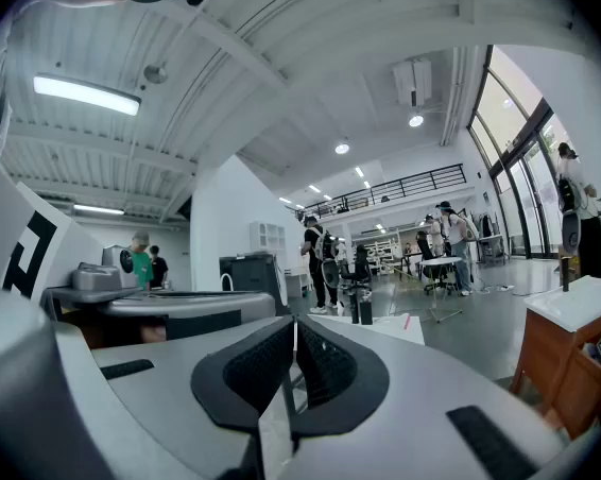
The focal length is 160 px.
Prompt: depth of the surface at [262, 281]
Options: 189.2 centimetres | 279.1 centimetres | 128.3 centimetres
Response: 189.2 centimetres

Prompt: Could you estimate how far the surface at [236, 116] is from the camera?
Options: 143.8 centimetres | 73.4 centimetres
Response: 143.8 centimetres

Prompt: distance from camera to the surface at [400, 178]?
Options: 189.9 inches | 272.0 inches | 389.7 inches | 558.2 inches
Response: 189.9 inches

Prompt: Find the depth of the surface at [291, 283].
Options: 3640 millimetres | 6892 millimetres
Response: 3640 millimetres

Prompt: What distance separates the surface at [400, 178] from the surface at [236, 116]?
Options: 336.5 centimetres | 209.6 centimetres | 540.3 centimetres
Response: 540.3 centimetres

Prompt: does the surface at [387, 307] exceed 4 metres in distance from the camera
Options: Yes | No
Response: No

